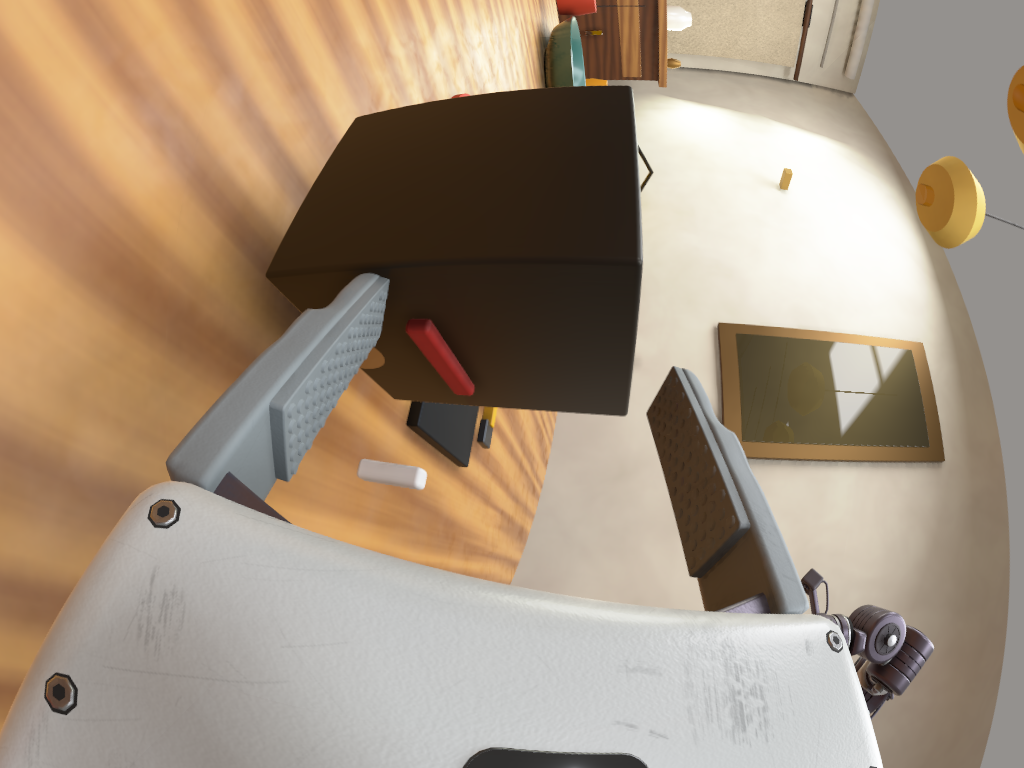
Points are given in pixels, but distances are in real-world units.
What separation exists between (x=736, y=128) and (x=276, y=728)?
3518mm

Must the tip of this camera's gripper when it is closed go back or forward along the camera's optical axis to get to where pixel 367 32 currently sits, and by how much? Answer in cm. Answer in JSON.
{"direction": "forward", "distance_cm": 9.4}

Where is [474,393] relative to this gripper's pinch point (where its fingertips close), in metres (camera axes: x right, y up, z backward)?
(-0.024, -0.017, -0.071)

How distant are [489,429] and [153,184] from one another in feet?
1.487

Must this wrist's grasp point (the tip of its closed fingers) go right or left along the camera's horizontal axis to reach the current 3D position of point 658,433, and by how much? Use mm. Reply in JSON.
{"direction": "right", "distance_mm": 43}

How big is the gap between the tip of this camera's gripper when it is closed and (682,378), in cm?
5.2

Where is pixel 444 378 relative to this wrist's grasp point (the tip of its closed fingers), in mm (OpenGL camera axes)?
(-34, -10, -43)

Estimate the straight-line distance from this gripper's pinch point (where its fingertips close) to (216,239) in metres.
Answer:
0.152

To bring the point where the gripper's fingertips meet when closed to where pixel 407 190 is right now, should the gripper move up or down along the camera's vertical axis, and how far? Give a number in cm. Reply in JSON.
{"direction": "up", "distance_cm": 5.6}

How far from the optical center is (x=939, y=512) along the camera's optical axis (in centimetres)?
132.4

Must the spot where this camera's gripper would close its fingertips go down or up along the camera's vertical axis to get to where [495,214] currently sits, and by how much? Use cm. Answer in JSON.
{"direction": "up", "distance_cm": 3.9}

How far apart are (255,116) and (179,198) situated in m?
0.066

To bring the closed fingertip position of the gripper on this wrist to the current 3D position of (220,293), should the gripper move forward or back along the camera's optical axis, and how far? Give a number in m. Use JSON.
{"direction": "forward", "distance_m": 0.026}

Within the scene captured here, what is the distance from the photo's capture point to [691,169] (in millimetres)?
2410

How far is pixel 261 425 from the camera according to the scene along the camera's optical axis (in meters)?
0.073

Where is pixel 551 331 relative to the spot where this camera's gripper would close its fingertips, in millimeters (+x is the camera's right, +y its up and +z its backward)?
(8, 6, -5)

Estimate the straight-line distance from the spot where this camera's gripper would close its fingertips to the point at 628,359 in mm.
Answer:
41

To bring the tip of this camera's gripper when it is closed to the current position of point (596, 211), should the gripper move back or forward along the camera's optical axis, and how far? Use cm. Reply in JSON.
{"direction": "back", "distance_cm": 2.6}

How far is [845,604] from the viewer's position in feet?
4.317

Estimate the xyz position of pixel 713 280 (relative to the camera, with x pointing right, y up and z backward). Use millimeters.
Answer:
(1028, 528, -2057)
